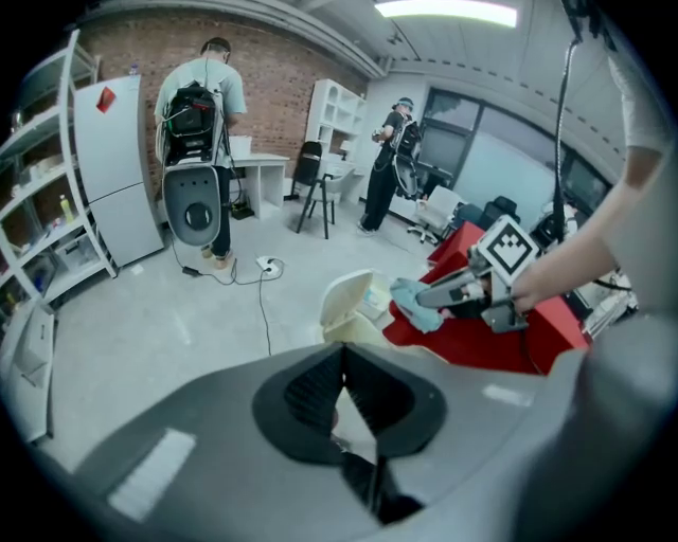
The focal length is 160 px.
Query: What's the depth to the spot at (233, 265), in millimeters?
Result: 1169 mm.
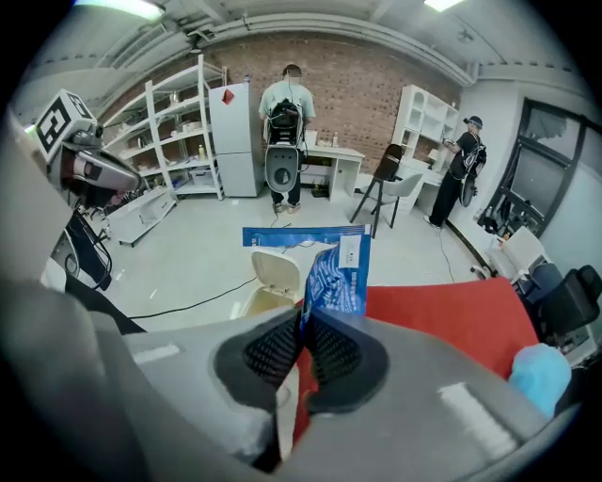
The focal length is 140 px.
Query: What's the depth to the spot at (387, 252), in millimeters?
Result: 1350 mm.
